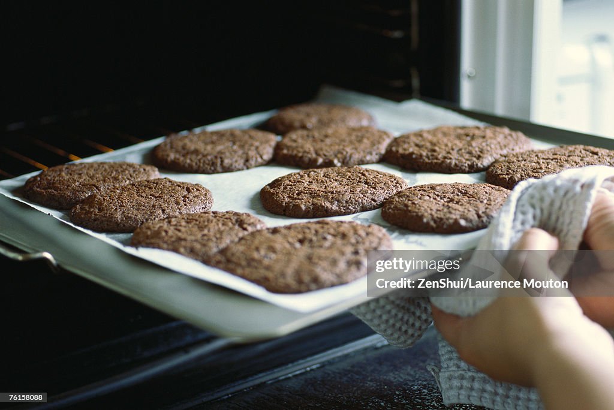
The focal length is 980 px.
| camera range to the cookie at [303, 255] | 49.6 centimeters |
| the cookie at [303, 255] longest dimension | 9.2 centimeters |
